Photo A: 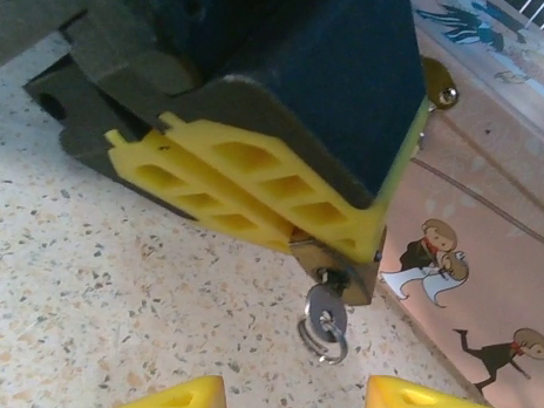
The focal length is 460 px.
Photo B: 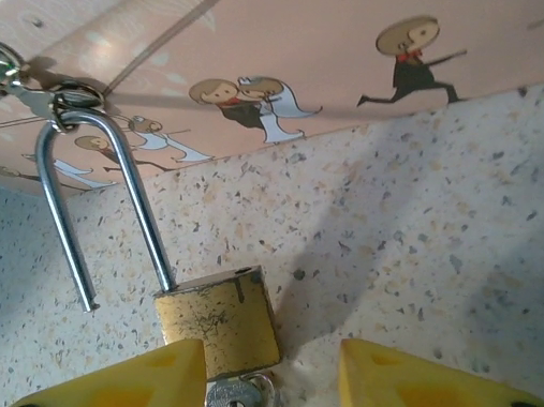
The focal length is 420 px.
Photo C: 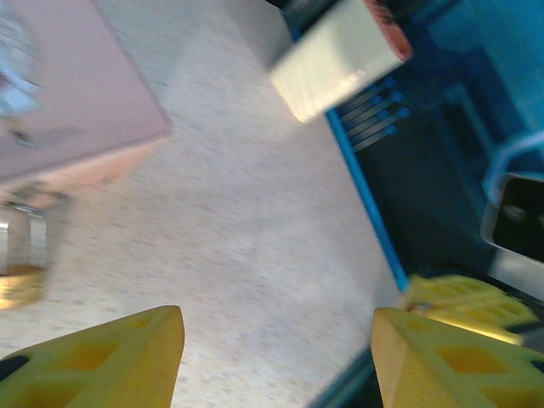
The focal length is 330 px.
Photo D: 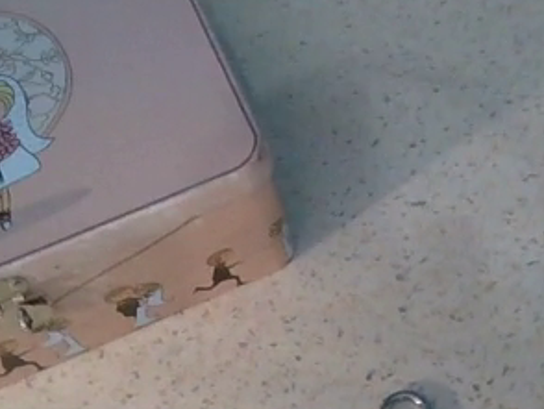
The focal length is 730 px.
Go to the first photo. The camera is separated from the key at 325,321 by 107 millimeters.
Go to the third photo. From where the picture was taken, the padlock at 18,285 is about 227 millimeters away.
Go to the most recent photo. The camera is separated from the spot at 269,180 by 310 millimeters.
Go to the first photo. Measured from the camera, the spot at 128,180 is 102 millimeters away.
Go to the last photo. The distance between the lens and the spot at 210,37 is 342 millimeters.
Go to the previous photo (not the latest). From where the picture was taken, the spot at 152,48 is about 419 millimeters away.
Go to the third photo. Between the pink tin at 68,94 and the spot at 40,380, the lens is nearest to the spot at 40,380.
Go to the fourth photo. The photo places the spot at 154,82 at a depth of 332 millimeters.
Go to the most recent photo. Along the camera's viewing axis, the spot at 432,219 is 365 millimeters out.
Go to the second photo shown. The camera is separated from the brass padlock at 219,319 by 106 millimeters.
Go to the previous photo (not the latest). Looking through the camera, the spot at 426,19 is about 635 millimeters away.
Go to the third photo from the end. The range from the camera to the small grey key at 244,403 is 113 millimeters.
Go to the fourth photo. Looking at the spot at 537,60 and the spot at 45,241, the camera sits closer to the spot at 45,241.
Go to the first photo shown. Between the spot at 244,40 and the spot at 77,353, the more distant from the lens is the spot at 77,353.
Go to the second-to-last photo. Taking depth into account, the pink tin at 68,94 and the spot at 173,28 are 297 millimeters apart.
